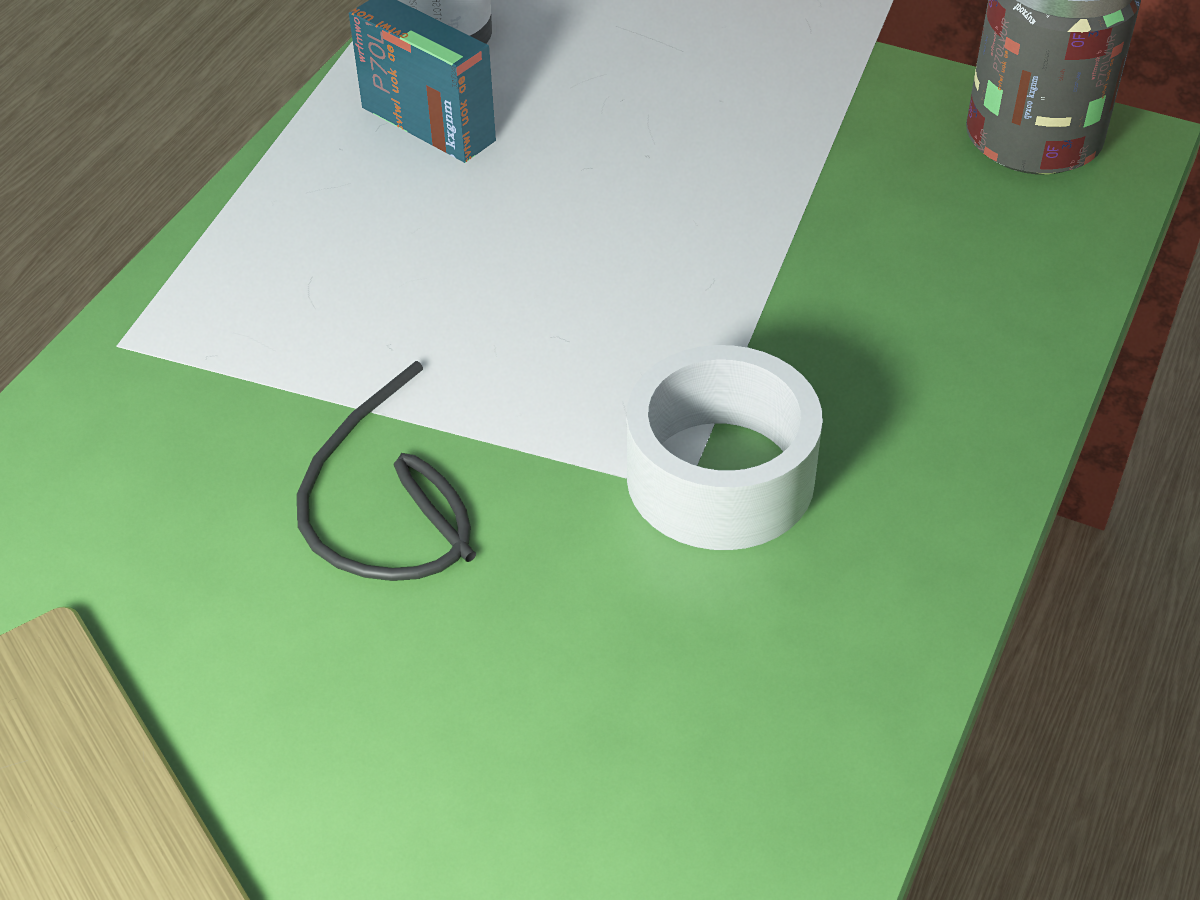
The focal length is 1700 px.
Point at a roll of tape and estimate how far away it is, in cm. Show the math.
Position in the image: (732, 400)
Edges: (724, 345), (724, 549)
Span in pixels = 549 - 345 = 204 px
Actual span: about 10.8 cm
Distance = focal length * actual span / span in pixels = 1700 * 10.8 / 204 = 90.0 cm
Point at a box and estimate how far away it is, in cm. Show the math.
Position in the image: (424, 77)
Edges: (353, 42), (493, 112)
Span in pixels = sqrt((493 - 353)^2 + (112 - 42)^2) = 157 px
Actual span: about 9.9 cm
Distance = focal length * actual span / span in pixels = 1700 * 9.9 / 157 = 107.2 cm
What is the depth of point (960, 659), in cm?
80.3
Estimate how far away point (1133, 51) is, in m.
1.44
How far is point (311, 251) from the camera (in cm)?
100.3
